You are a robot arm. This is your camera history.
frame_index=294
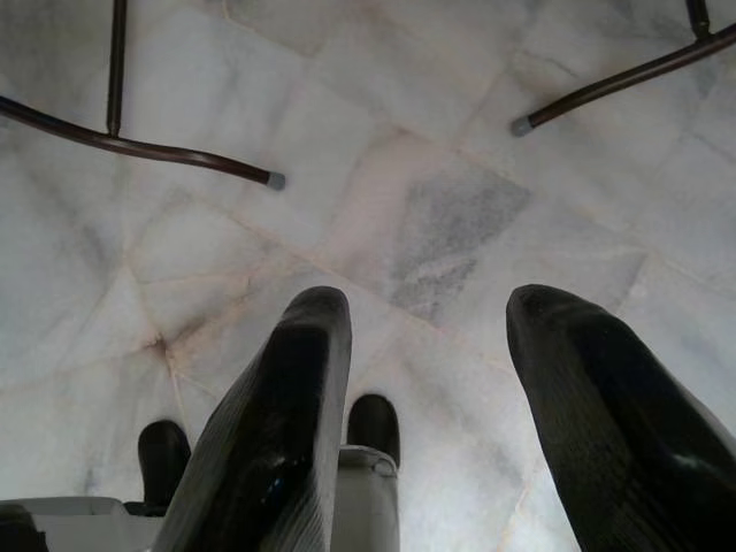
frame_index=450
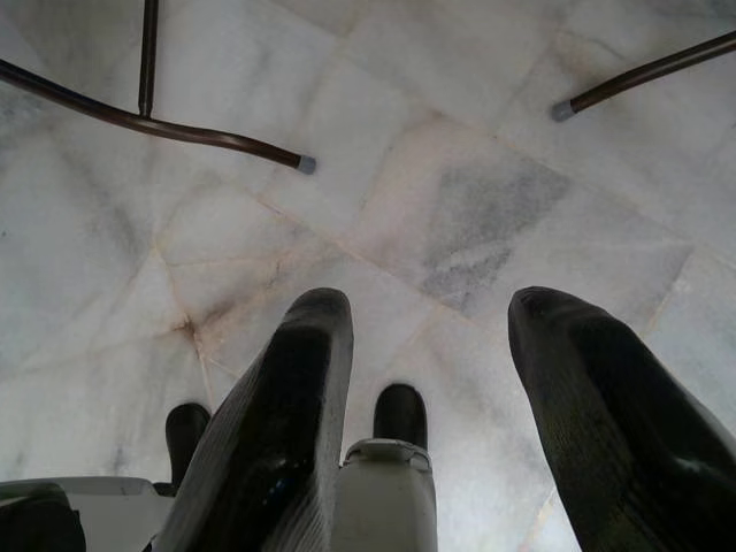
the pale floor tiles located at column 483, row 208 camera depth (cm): 67
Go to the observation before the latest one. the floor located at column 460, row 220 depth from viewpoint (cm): 69
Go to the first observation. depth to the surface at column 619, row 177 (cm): 68
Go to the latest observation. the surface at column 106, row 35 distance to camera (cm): 84
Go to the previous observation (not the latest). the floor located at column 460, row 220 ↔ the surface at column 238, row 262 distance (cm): 34
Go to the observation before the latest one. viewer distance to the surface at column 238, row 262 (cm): 70
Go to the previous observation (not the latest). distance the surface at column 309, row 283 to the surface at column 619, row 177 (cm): 48
